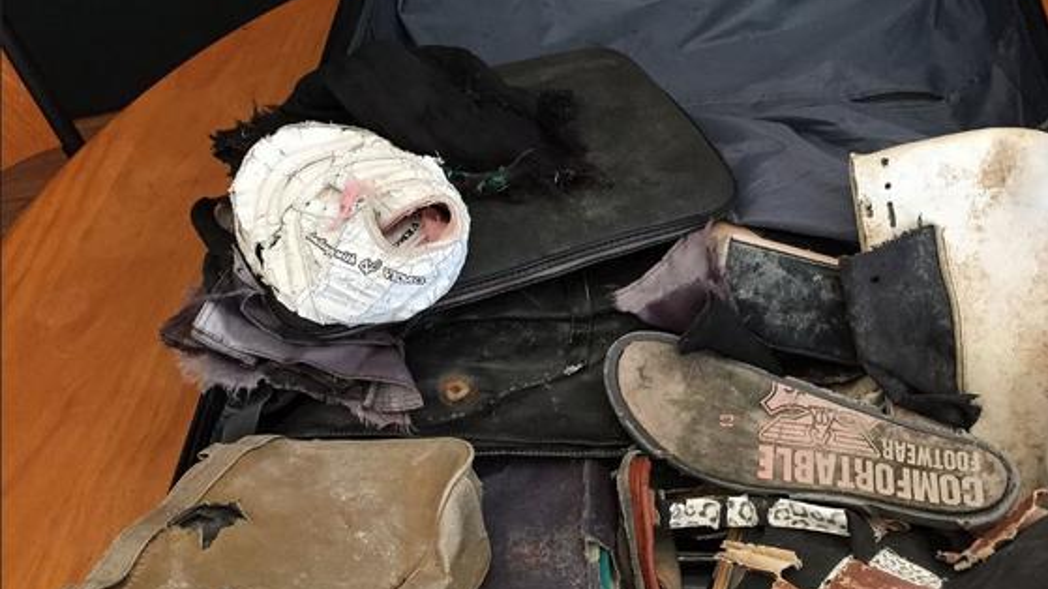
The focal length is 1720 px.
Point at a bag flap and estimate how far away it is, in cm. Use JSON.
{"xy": [244, 584], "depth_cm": 99.5}
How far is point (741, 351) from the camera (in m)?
1.198
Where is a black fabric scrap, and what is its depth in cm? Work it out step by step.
Position in the image: (434, 117)
Edges: (216, 132), (580, 139)
Size in pixels = sqrt((580 - 216)^2 + (139 - 132)^2) = 364 px
Physical size: about 26.4 cm
Depth = focal length * physical size / size in pixels = 1720 * 26.4 / 364 = 124.7 cm
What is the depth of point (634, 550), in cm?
110.2
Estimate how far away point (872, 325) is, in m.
1.200
